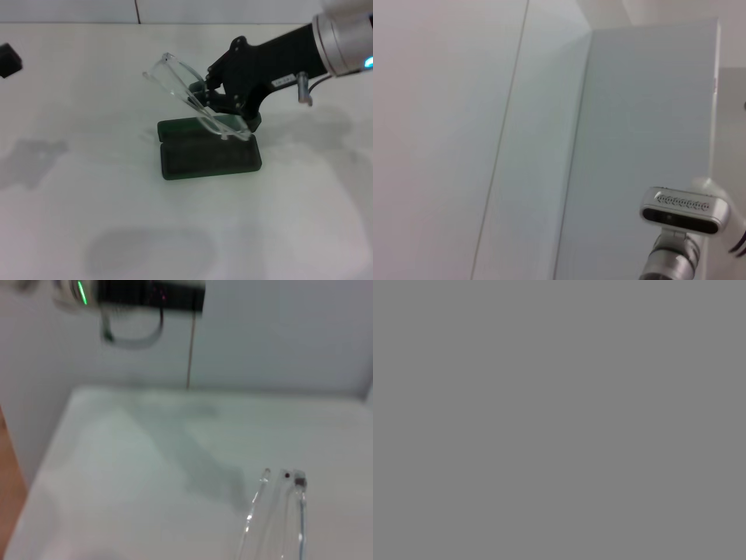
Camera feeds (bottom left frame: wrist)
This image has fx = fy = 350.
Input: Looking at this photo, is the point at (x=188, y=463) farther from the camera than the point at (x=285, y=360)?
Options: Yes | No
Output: No
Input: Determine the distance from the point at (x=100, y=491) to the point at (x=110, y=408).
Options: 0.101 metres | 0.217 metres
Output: 0.217 metres
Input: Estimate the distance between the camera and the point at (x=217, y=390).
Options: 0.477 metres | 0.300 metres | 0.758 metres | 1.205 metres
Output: 0.758 metres
